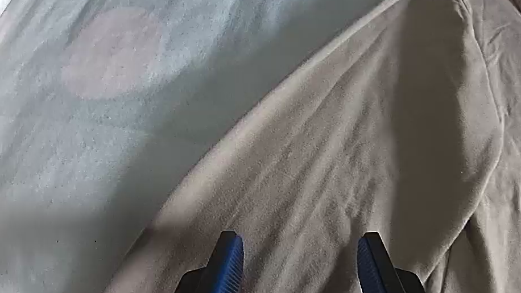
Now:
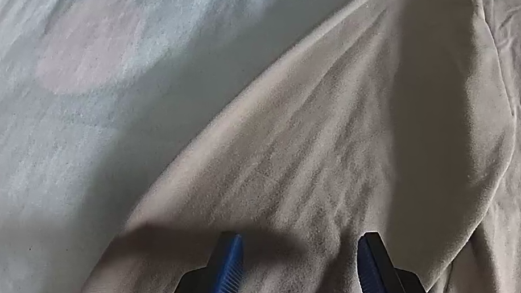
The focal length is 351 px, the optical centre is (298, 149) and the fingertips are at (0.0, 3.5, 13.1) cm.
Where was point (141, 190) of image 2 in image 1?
[172, 184]
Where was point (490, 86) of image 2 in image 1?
[479, 95]
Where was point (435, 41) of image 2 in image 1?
[430, 56]
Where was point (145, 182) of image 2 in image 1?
[175, 178]
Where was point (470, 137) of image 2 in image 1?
[462, 139]
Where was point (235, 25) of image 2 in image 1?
[251, 42]
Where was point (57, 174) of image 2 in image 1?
[86, 172]
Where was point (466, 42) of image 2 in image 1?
[458, 57]
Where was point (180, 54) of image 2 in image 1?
[202, 66]
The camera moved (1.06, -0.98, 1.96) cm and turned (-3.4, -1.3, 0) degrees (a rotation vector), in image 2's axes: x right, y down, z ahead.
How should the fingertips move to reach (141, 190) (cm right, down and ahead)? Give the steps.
Match in image 1: (172, 184)
Lens distortion: too large to triangulate
Estimated depth ~ 14.2 cm
Right of the camera ~ -6.9 cm
Down from the camera ~ 1.8 cm
Offset = (right, down, depth) - fingertips = (-6.9, 1.8, 14.2) - (0.0, 3.5, 13.1) = (-6.9, -1.7, 1.1) cm
Between the fingers? no
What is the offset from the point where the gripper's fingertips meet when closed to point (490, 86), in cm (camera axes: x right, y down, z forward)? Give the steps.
Match in image 1: (479, 95)
Lens distortion: noticeable, but triangulation still works here
Corrected for the turn = (479, 95) rotated by (3.4, 1.3, 0) degrees = (491, 73)
Disparity in y = 73 - 86 = -13 px
Pixels from centre = 73 - 149 = -76 px
Depth = (focal length * move down - pixels from centre * move ahead) / disparity = (351 * (-0.98) - (-76) * 1.96) / (-13) = (-343.98 - (-148.96)) / (-13) = -195.02 / (-13) = 15.0 cm
Right of the camera ~ 9.3 cm
Down from the camera ~ -3.1 cm
Offset = (right, down, depth) - fingertips = (9.3, -3.1, 15.0) - (0.0, 3.5, 13.1) = (9.3, -6.6, 1.9) cm
Between the fingers? no
